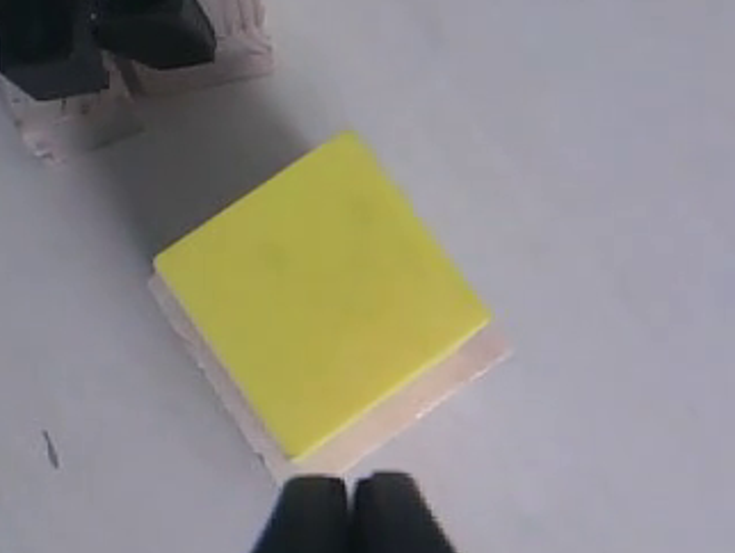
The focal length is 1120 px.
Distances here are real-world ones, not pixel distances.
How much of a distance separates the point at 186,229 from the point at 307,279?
0.156 meters

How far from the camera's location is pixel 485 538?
404 mm

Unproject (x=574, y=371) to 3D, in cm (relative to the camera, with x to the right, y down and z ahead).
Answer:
(7.5, 3.5, 41.5)

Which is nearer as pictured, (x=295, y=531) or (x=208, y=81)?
(x=295, y=531)

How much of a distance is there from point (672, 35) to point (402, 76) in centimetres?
10.5

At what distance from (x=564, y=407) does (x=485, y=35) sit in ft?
0.475

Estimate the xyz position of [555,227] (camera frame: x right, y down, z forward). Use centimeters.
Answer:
(7.1, -1.8, 42.3)

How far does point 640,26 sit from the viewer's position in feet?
1.435

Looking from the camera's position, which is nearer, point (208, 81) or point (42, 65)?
point (42, 65)

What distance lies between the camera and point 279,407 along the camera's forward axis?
0.269 meters

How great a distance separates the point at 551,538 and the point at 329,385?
16.7 cm

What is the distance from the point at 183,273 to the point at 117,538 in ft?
0.538

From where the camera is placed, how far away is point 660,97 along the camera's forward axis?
1.420 feet

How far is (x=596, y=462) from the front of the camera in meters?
0.409

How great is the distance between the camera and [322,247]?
277 mm

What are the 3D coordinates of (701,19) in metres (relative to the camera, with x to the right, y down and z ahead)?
(0.129, -0.100, 0.439)

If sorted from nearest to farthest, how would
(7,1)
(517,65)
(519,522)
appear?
(7,1)
(519,522)
(517,65)

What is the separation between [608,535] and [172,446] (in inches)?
6.24

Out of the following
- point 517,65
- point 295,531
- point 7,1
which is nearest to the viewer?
point 295,531

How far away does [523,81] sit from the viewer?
0.432 meters

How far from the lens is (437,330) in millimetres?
274

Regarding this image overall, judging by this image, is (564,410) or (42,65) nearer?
(42,65)

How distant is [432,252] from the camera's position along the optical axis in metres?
0.277
